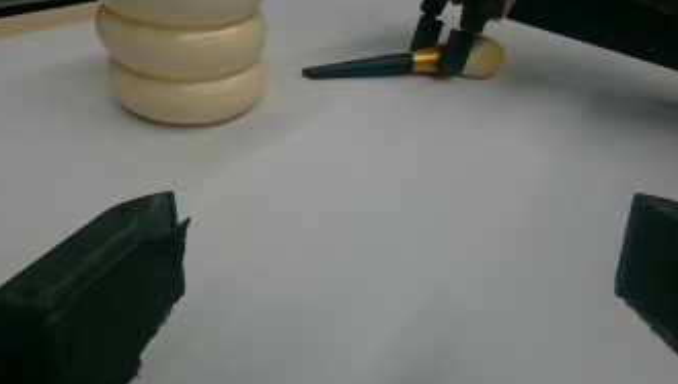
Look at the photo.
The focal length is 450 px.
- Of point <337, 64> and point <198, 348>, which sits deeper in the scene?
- point <337, 64>
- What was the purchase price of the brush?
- The photo cannot show that.
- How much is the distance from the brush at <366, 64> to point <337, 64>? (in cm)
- approximately 2.5 centimetres
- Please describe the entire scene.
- A makeup-style brush with a dark handle, a gold band and pale bristles lies on a plain white surface, with dark gripper-like fingers around its bristle end. To its left stands a cream-coloured object made of stacked, rounded rings, whose top is out of view. Two dark jaws extend into the foreground from the left and right edges.
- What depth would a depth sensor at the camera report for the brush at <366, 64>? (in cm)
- approximately 37.7 centimetres
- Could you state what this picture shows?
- The picture shows a white surface holding a brush and a cream-coloured ringed object, viewed between the dark jaws of a gripper.
